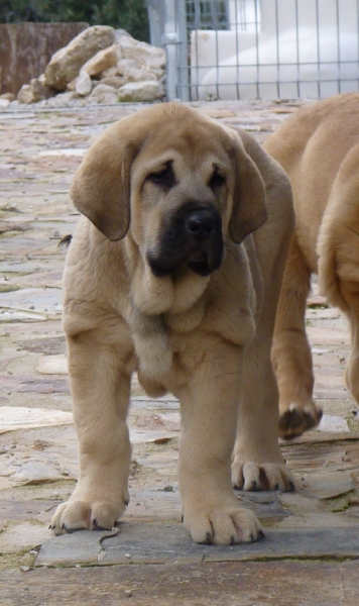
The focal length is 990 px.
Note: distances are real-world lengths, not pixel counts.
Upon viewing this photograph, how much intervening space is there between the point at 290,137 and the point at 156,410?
141cm

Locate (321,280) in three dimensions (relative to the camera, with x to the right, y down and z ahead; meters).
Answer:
(0.58, -0.09, 4.04)

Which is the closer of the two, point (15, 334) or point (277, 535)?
point (277, 535)

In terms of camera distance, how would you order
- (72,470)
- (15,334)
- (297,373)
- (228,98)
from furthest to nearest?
(228,98) → (15,334) → (297,373) → (72,470)

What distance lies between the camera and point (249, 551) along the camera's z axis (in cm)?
262

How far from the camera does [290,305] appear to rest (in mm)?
4406

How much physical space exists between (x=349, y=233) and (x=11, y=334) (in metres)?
1.97

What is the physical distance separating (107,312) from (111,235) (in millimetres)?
223

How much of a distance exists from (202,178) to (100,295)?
1.48 feet

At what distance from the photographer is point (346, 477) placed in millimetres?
3312

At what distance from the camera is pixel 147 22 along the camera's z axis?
23.5 m

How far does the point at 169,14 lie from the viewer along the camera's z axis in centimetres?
1262

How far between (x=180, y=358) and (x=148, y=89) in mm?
10811

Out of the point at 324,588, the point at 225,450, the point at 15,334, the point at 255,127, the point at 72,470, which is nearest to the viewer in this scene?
the point at 324,588

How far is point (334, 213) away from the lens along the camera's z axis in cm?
390

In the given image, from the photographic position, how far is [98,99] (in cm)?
1423

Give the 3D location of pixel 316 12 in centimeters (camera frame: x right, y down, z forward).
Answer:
(156, -331, 1127)

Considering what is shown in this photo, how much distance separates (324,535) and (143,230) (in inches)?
39.5

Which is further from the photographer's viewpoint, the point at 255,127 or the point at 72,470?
the point at 255,127

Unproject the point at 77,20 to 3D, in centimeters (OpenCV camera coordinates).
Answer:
(-246, -679, 2378)

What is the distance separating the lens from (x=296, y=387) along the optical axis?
4.04 m

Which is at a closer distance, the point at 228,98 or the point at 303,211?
the point at 303,211

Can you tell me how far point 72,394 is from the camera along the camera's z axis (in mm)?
2887
